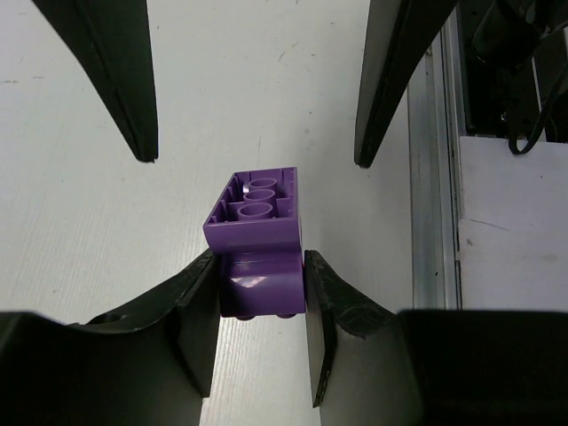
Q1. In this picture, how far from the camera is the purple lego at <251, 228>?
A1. 11.8 cm

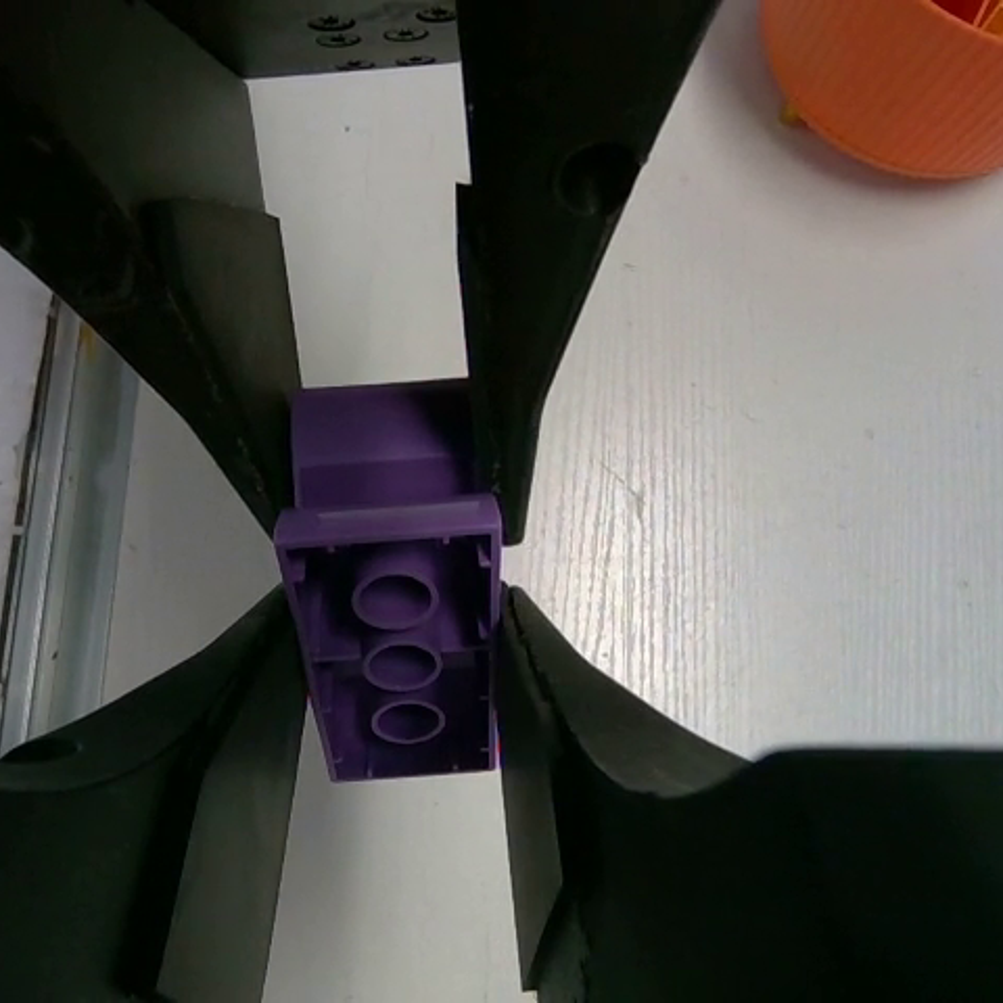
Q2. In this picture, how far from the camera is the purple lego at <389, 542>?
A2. 12.3 cm

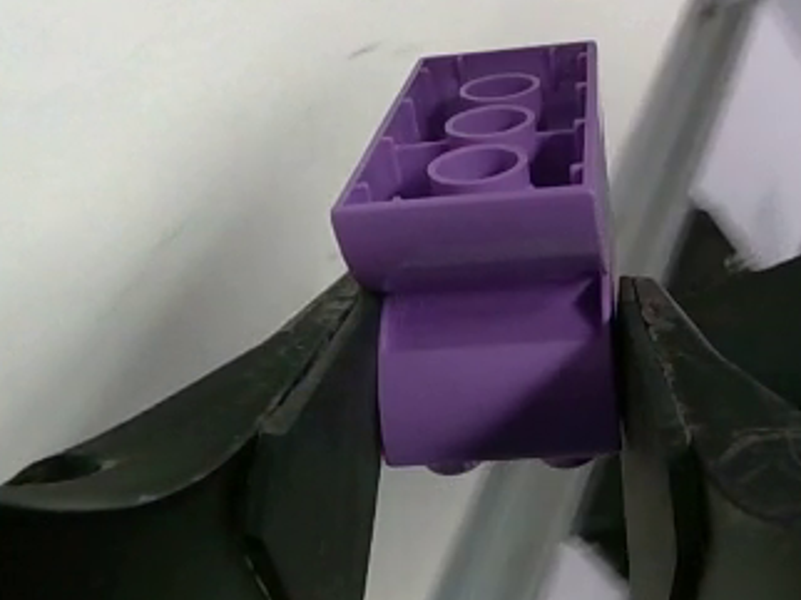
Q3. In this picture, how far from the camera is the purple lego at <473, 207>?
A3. 11.7 cm

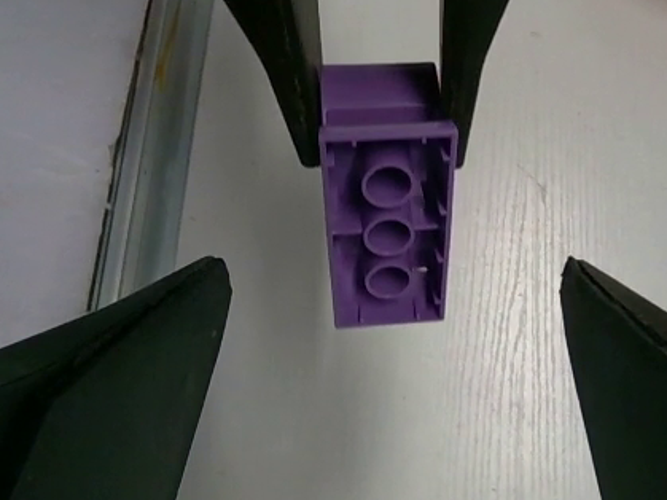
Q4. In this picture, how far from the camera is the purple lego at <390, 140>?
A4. 15.2 cm

